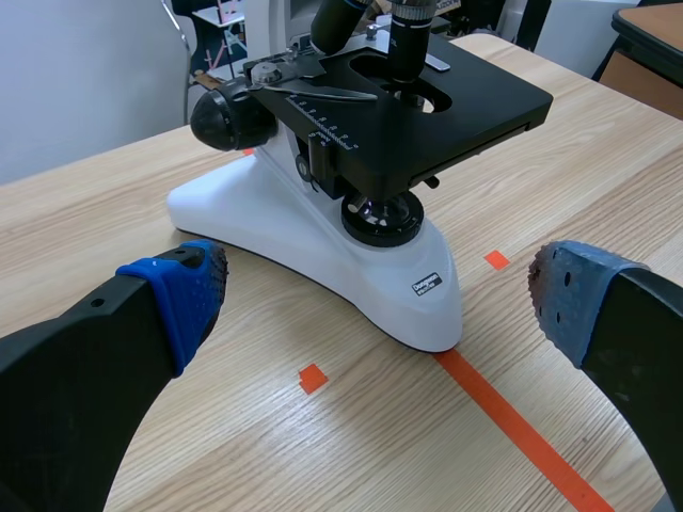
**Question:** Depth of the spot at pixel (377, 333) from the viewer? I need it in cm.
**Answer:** 35.3

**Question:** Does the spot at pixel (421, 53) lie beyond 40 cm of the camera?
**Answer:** no

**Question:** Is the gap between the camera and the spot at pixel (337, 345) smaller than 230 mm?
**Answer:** no

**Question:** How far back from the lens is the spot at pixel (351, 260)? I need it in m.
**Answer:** 0.333

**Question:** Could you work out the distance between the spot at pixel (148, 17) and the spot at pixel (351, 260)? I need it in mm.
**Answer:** 1251

